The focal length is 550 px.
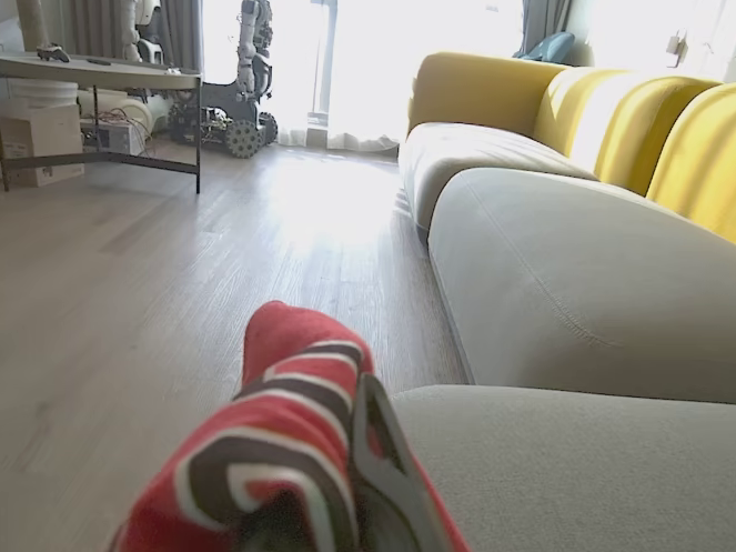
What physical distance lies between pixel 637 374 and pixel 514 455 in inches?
12.79

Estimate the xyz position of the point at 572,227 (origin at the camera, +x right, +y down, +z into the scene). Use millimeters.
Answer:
(379, -89, 1058)

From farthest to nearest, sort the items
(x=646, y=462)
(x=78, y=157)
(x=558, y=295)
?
(x=78, y=157) > (x=558, y=295) > (x=646, y=462)

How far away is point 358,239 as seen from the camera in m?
2.057

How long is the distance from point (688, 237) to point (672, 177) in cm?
54.4

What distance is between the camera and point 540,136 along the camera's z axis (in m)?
2.685

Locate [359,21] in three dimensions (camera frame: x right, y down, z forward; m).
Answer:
(-0.062, -1.663, 3.703)

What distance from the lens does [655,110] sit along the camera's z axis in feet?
5.667

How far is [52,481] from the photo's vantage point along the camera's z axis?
2.580ft

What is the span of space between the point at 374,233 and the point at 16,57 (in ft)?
4.987

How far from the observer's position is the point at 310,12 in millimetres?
3688

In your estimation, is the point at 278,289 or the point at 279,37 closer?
the point at 278,289

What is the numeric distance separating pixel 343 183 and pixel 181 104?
1.293 meters

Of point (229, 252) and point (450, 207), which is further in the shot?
point (229, 252)

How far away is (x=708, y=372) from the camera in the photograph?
0.665 metres

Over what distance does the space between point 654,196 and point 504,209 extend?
0.688 meters

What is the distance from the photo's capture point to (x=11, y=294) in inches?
52.10

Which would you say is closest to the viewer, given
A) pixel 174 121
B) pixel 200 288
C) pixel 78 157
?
pixel 200 288

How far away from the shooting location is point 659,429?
466mm

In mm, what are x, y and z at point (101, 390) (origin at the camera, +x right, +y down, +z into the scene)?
(-505, 217, 1011)

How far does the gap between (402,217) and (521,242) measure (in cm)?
144.0

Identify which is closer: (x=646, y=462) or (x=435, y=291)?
(x=646, y=462)

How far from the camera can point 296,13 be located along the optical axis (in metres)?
3.686
